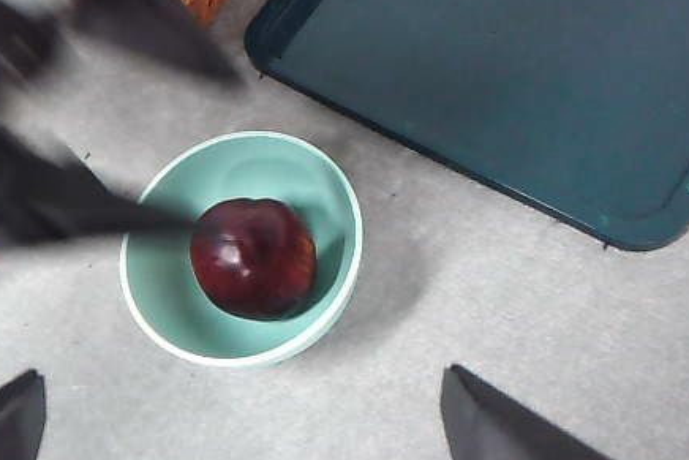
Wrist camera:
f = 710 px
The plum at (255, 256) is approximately 62 mm in width.
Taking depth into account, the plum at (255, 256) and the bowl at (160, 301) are 65 mm apart.
